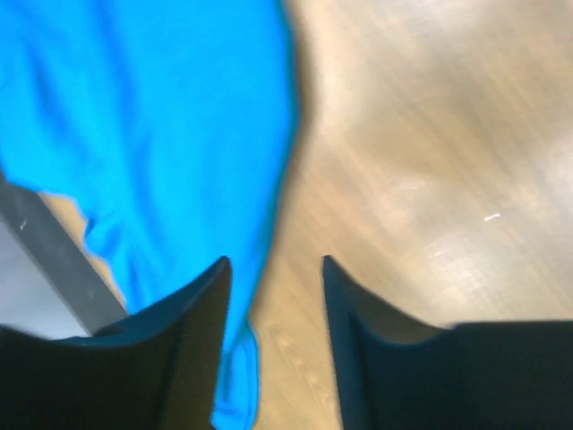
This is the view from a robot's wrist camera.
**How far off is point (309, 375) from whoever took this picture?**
~30.0 cm

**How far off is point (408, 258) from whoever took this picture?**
~21.7 cm

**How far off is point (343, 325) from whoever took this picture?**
~9.7 cm

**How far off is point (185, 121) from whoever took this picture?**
~25.9 cm

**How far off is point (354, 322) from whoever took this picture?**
~8.1 cm

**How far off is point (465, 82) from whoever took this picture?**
~16.9 cm

